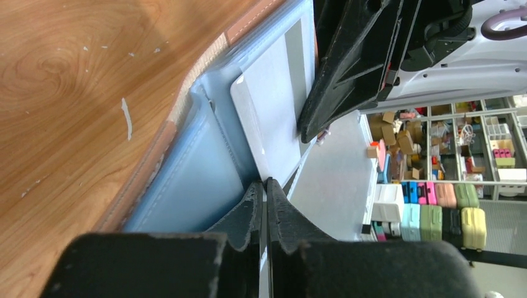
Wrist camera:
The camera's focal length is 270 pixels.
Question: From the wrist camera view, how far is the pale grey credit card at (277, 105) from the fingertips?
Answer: The pale grey credit card at (277, 105) is located 4.9 cm from the end effector's fingertips.

